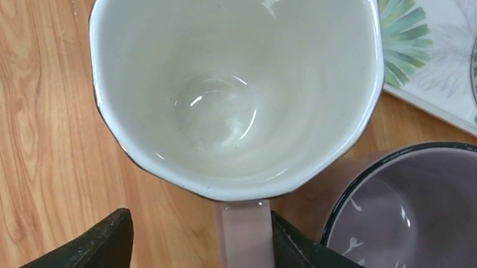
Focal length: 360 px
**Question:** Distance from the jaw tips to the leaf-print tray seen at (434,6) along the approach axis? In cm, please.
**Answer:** 12.5

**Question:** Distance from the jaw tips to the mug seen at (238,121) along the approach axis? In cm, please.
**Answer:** 6.4

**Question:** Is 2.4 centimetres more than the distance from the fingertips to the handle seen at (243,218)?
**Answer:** No

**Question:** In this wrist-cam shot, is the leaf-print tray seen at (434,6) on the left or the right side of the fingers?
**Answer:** right

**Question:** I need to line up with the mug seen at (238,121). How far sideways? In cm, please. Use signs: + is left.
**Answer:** -2.8

